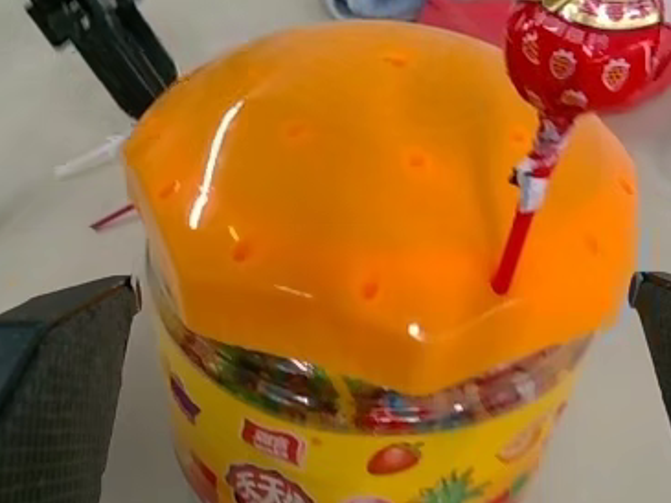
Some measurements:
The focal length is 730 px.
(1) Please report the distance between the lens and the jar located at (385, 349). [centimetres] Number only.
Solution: 15.1
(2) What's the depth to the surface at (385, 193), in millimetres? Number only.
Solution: 157
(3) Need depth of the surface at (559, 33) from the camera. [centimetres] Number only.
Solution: 10.8
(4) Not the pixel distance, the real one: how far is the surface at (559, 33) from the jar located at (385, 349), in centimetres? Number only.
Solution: 7.2
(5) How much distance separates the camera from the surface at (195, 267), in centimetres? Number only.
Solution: 16.2
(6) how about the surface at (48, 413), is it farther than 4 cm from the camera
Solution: Yes
